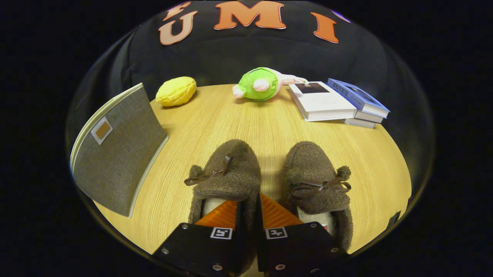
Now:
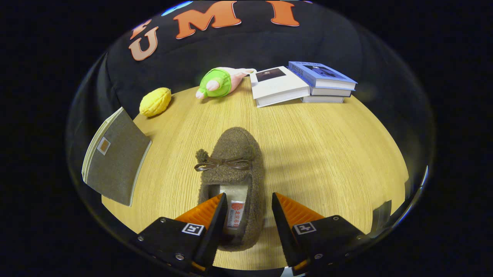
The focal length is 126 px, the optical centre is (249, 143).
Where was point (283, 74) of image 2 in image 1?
[326, 90]
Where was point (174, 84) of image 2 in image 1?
[197, 77]
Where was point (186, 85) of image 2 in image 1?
[211, 81]
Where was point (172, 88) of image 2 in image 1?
[196, 81]
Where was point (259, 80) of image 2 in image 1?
[302, 91]
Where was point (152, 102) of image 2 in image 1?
[175, 90]
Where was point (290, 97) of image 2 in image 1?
[337, 117]
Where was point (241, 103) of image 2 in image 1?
[285, 113]
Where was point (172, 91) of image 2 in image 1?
[197, 84]
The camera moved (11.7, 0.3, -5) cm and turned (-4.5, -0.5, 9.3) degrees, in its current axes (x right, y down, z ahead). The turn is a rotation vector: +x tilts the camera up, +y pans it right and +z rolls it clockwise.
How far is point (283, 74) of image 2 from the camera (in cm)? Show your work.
Match in image 1: (326, 90)
Lens distortion: too large to triangulate
Depth: about 38.6 cm
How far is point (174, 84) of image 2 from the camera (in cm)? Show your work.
Match in image 1: (197, 77)
Lens distortion: too large to triangulate
Depth: about 60.2 cm
